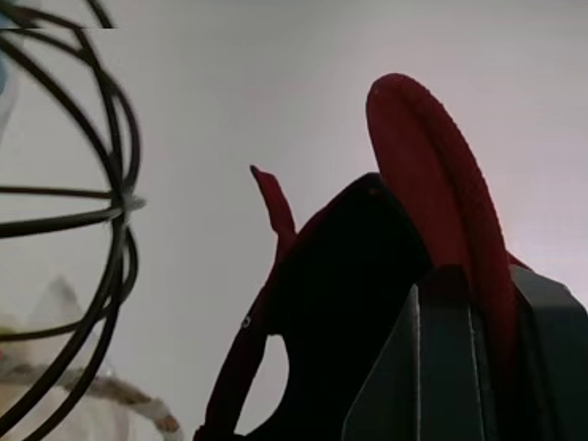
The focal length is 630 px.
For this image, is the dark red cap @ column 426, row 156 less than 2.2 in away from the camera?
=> no
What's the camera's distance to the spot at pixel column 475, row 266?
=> 3.0 in
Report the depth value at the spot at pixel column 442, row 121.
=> 3.5 in
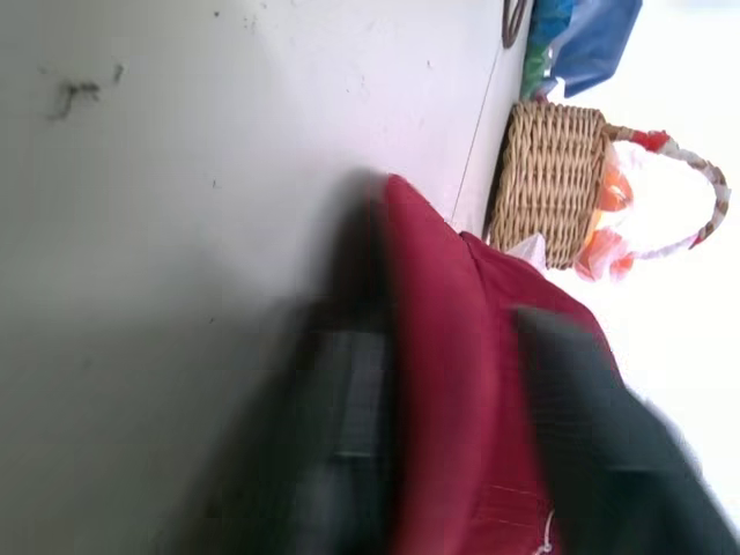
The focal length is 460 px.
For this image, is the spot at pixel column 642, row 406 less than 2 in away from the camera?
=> no
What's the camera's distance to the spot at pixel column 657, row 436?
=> 2.5 in
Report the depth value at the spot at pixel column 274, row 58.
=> 2.8 in
